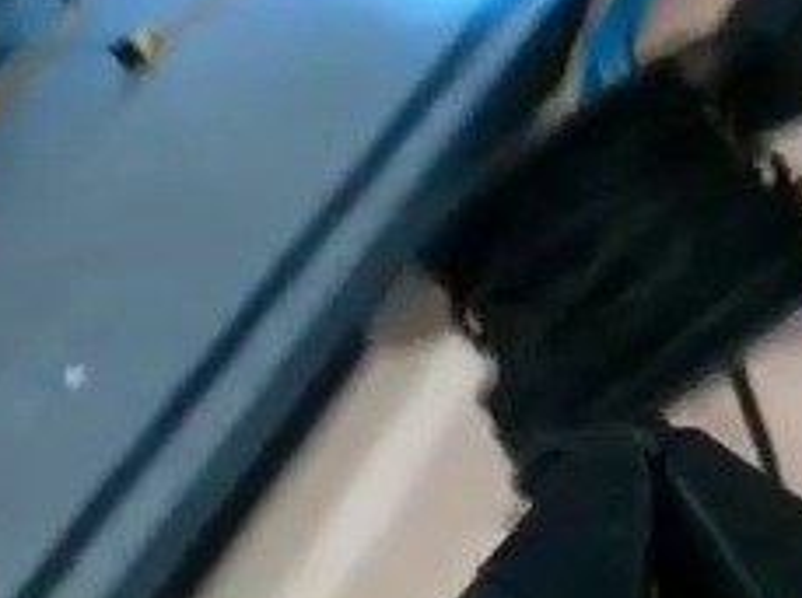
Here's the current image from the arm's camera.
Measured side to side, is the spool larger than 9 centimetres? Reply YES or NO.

NO

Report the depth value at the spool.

14.4 centimetres

